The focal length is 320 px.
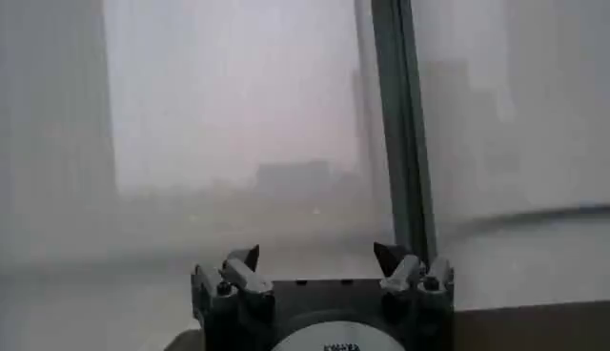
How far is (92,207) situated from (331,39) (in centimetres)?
76.5

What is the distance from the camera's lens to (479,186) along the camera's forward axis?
2.640 ft

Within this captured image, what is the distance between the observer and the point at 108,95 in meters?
0.824

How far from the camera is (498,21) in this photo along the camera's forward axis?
786 millimetres

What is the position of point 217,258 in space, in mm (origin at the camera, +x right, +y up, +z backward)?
(-222, -214, -818)

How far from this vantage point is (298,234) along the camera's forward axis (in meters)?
0.813

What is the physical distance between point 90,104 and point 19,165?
0.256m

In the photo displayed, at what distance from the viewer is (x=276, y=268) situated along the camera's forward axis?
810 millimetres

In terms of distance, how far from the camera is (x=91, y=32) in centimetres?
82.5

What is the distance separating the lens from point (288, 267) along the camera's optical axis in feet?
2.657

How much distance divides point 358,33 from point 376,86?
0.142 m

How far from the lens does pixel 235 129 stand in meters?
0.812

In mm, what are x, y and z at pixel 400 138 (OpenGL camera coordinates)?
(250, 95, -803)

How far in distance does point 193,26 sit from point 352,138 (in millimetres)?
505

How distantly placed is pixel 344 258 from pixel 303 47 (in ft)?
1.815

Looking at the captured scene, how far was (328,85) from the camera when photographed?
80.3cm

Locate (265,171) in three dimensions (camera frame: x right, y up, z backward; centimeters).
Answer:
(-9.7, 1.2, -81.2)

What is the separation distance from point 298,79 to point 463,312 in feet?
2.092
